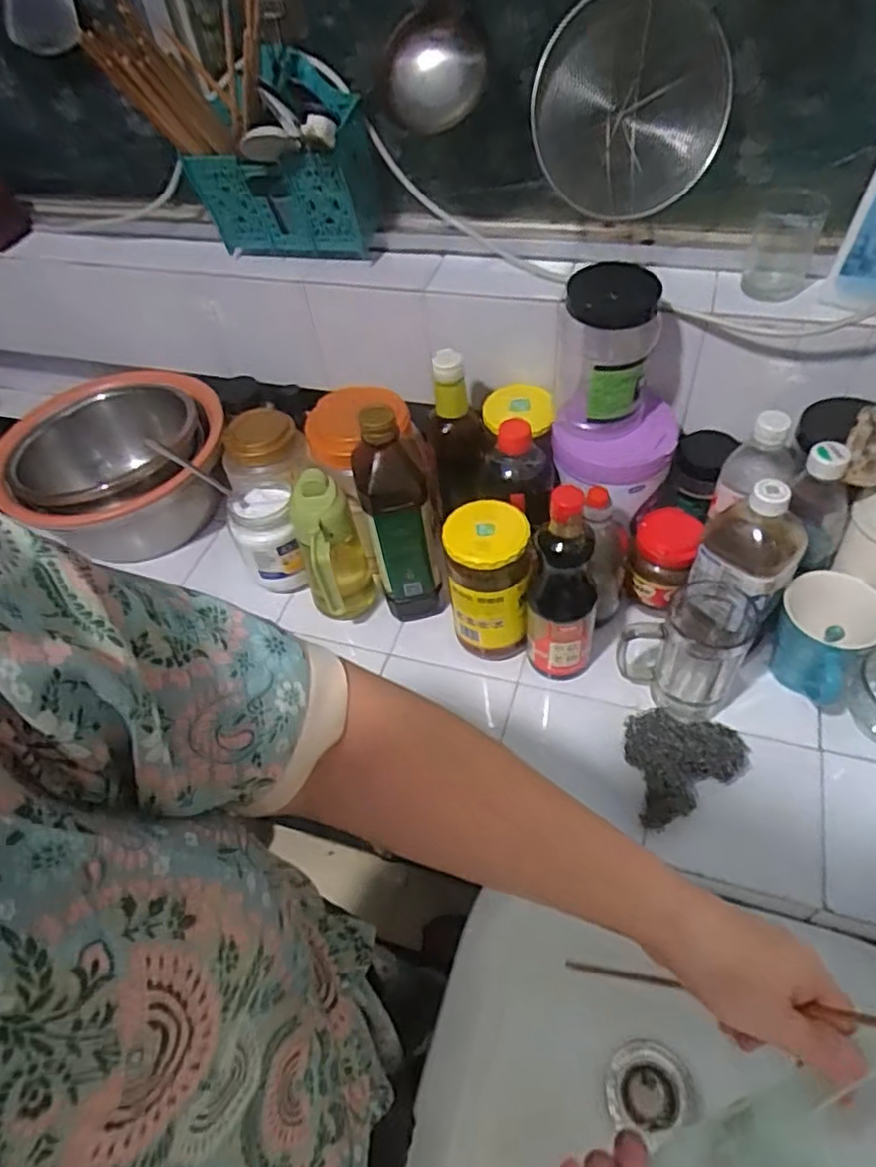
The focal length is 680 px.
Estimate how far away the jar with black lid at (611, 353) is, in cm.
68.0
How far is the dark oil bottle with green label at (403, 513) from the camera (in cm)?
72.1
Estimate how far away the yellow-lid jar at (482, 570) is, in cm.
70.9
